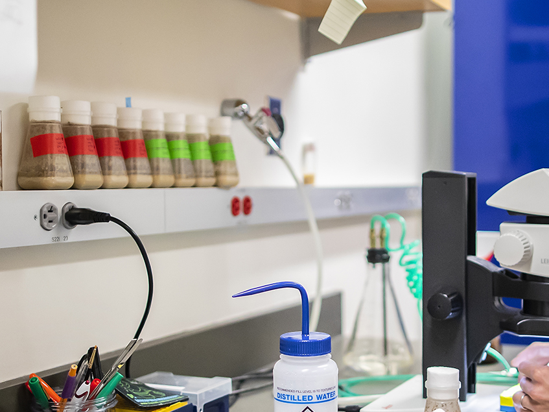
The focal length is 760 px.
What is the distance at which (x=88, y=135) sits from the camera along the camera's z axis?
45.1 inches

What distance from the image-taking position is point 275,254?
1724 millimetres

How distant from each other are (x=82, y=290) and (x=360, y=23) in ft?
3.00

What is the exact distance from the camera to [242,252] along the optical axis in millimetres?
1608

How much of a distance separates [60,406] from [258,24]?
96 cm

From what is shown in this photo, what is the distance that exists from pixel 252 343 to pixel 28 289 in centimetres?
53

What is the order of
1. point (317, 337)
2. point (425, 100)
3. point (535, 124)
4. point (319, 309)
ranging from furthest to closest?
1. point (425, 100)
2. point (535, 124)
3. point (319, 309)
4. point (317, 337)

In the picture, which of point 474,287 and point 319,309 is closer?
point 474,287

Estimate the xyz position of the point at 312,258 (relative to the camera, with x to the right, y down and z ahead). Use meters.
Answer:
(0.10, 0.13, 1.89)

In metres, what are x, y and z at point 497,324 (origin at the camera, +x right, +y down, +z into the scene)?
(0.32, 0.17, 1.08)

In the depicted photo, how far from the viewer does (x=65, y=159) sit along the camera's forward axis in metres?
1.11

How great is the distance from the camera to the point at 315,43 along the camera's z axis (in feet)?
6.00

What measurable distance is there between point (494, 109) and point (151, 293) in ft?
4.74

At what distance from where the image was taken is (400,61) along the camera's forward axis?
98.2 inches

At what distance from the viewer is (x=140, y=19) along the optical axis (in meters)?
1.36

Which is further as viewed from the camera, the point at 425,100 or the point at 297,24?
the point at 425,100

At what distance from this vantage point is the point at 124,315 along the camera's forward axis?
1319 millimetres

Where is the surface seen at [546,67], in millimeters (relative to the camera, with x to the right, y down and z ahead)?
(805, -412, 2203)

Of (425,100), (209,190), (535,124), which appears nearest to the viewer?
(209,190)

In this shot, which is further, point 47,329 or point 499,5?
point 499,5

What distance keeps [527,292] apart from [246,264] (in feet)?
2.39

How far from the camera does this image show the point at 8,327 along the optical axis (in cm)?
112

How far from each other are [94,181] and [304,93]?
82 cm
